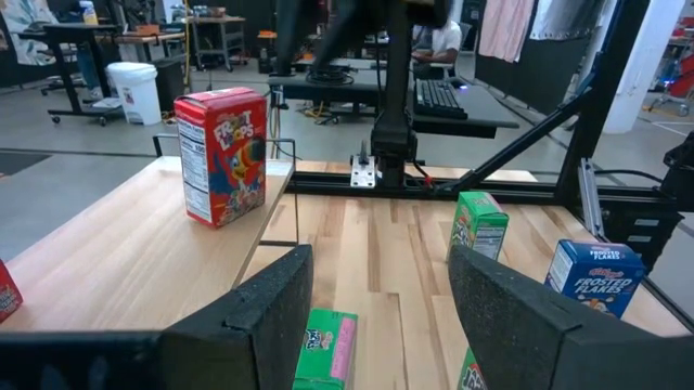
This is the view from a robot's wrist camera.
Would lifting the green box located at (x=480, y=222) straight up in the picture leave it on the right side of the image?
Yes.

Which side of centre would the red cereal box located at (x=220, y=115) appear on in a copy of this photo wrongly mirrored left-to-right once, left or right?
Right.

